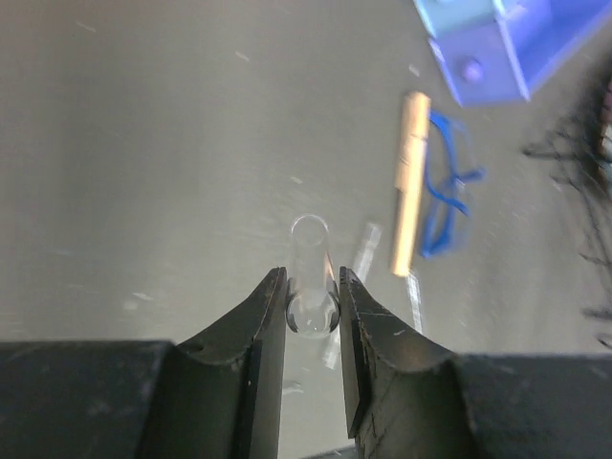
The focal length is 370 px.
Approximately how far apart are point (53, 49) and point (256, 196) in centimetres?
16.6

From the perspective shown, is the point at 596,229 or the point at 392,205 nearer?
the point at 392,205

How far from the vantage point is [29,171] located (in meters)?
0.240

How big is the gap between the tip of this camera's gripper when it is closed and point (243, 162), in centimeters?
17.9

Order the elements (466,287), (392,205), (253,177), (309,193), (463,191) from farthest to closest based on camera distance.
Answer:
1. (466,287)
2. (463,191)
3. (392,205)
4. (309,193)
5. (253,177)

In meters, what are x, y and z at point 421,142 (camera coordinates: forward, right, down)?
(0.361, 0.107, -0.085)

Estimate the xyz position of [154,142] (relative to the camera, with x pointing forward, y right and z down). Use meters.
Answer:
(0.270, -0.114, -0.064)

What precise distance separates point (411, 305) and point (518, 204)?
0.196 m

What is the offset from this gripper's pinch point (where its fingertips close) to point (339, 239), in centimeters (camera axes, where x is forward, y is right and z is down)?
(20.8, 2.7, -1.0)

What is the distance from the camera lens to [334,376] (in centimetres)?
38.5

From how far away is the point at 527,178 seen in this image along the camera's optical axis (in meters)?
0.466

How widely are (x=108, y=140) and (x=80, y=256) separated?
8.5 centimetres

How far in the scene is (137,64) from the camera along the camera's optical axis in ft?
0.841

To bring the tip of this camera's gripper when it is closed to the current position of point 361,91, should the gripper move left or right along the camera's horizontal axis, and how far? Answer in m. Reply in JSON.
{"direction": "right", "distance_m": 0.045}

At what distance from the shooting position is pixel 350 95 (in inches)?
13.16

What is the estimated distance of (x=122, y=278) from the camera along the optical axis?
0.911ft

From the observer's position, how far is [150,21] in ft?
0.838

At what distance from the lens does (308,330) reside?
0.124 metres

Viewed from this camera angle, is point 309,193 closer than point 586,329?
Yes

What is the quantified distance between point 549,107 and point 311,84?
330mm

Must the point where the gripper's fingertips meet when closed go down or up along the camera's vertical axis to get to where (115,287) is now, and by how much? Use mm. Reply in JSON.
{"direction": "down", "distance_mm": 24}

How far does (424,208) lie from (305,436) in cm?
26.7

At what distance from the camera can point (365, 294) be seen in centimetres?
11.2

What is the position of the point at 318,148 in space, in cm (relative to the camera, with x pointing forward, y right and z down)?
(33.0, 0.7, -7.2)

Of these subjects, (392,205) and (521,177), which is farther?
(521,177)

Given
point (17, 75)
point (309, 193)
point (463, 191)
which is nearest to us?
point (17, 75)

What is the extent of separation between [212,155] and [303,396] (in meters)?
0.249
